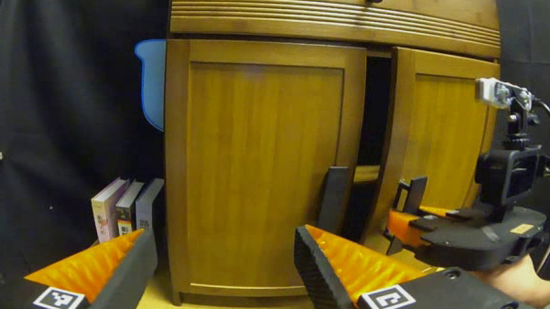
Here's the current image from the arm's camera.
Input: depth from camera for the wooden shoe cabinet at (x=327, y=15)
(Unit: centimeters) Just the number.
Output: 35.1
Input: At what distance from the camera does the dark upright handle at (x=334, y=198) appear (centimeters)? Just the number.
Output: 41.8
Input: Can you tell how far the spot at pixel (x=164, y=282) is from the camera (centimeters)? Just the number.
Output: 61.2
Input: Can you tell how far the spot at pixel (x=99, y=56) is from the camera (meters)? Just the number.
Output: 0.685
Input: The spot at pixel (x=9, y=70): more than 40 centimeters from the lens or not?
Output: Yes.
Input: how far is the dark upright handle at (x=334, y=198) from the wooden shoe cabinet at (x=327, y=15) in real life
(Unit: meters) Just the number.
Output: 0.289
